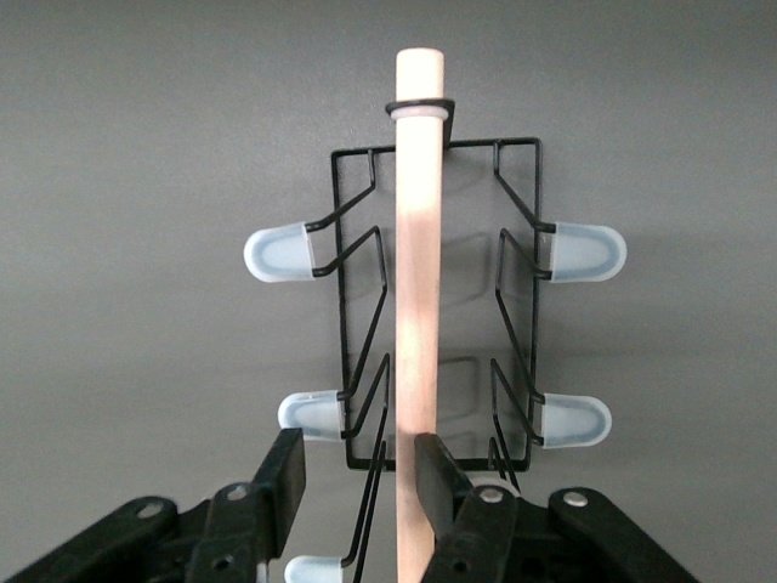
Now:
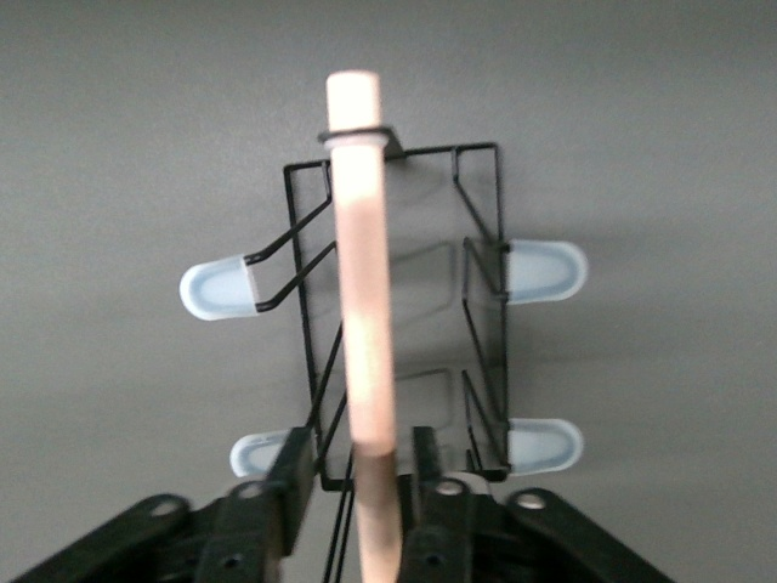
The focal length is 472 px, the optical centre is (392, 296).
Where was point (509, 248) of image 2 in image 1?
[553, 228]
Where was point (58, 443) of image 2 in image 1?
[101, 406]
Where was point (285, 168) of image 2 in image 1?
[333, 153]
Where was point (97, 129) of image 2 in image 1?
[157, 109]
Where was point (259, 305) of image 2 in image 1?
[315, 270]
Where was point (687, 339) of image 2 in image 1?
[717, 341]
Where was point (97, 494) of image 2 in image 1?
[134, 457]
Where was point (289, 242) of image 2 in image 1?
[335, 221]
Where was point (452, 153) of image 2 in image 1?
[494, 147]
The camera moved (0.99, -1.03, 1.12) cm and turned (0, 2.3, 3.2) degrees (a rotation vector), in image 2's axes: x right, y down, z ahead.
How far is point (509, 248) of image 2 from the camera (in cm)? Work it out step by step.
Same point in image 1: (553, 228)
Lens distortion: small
With the camera's turn undone = (553, 228) rotated by (0, -2.3, -3.2) degrees = (528, 221)
Disparity in y = 221 − 248 = -27 px
Pixels from centre = 221 − 296 = -75 px
Depth = (focal length × move down − pixels from centre × move ahead) ÷ disparity = (472 × (-1.03) − (-75) × 1.12) ÷ (-27) = (-486.16 − (-84)) ÷ (-27) = -402.16 ÷ (-27) = 14.9 cm
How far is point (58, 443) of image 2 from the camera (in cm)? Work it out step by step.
Same point in image 1: (101, 406)
Lens distortion: small
With the camera's turn undone = (101, 406) rotated by (0, -2.3, -3.2) degrees = (81, 426)
Disparity in x = 81 − 58 = 23 px
Pixels from centre = 81 − 392 = -311 px
Depth = (focal length × move right − pixels from centre × move ahead) ÷ disparity = (472 × 0.99 − (-311) × 1.12) ÷ 23 = (467.28 − (-348.32)) ÷ 23 = 815.6 ÷ 23 = 35.5 cm
